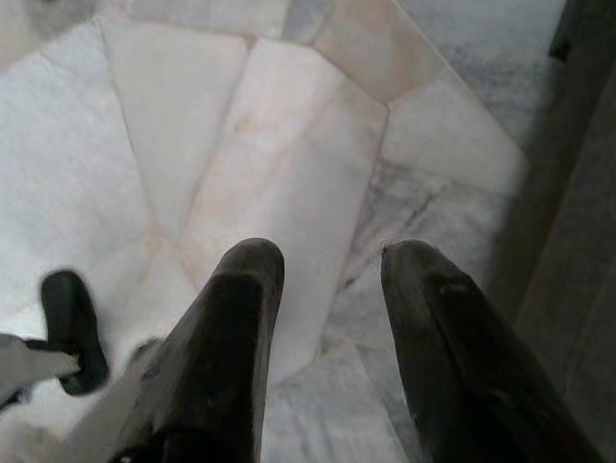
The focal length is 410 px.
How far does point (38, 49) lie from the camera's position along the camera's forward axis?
62.2cm

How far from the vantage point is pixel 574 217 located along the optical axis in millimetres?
420

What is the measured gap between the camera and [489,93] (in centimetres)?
65.8

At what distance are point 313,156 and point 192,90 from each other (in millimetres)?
215

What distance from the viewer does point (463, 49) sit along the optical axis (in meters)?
0.653

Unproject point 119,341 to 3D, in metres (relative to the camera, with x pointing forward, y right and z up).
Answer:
(0.646, -0.299, -0.174)

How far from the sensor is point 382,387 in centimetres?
66.4

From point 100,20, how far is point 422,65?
50.8 cm

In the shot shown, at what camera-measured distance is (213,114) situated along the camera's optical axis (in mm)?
639

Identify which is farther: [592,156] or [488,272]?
[488,272]

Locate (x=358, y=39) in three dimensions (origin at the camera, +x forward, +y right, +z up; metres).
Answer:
(0.646, 0.079, 0.304)

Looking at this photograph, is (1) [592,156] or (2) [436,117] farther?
(2) [436,117]

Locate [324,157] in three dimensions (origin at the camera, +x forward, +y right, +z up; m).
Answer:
(0.648, 0.026, 0.118)

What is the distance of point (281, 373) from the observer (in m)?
0.659

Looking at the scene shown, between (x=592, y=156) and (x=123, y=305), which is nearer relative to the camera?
(x=592, y=156)

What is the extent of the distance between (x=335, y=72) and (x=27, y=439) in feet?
2.506

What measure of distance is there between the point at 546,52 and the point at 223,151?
21.42 inches

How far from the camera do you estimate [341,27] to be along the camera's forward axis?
644 millimetres

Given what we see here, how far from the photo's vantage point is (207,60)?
2.088 ft

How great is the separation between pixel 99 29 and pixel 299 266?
18.92 inches

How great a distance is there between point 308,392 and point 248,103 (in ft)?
1.544
